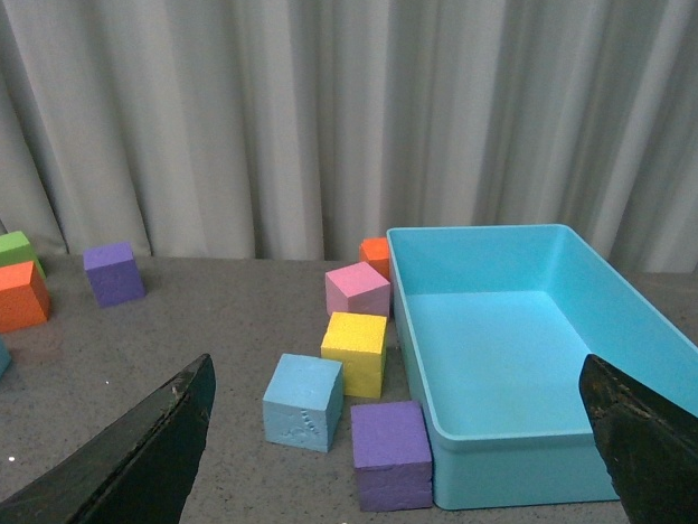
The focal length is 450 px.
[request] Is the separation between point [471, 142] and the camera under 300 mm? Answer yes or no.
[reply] No.
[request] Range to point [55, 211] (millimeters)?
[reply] 721 mm.
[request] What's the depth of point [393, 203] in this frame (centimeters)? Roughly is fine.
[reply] 69 cm.
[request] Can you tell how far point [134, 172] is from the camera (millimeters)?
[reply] 683 mm.
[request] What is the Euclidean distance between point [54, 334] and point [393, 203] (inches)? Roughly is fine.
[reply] 19 in.
